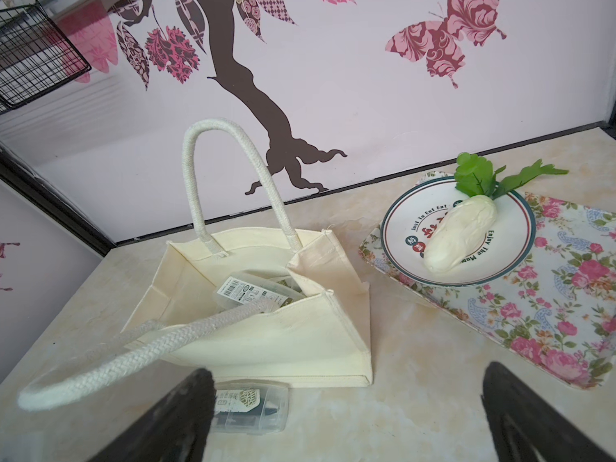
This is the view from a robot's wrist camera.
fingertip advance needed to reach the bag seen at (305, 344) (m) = 0.132
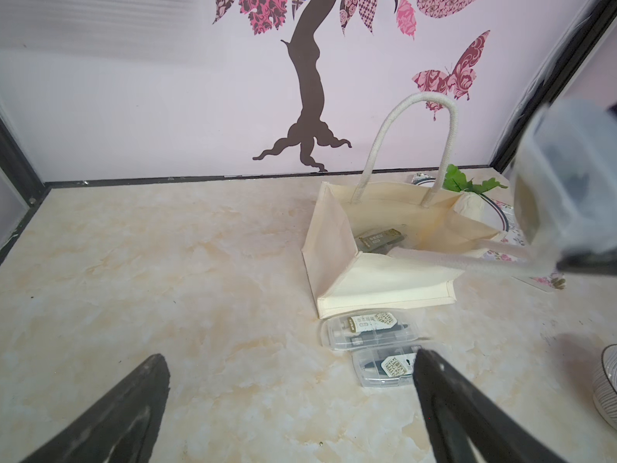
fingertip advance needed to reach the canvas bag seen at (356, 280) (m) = 0.208
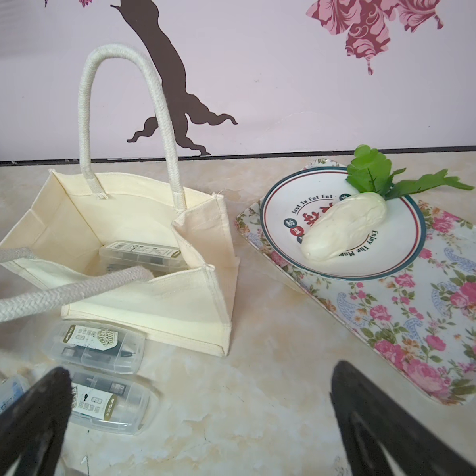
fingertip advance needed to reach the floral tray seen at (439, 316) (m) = 0.156
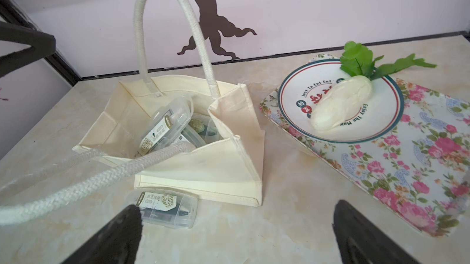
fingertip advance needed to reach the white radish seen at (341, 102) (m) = 0.219
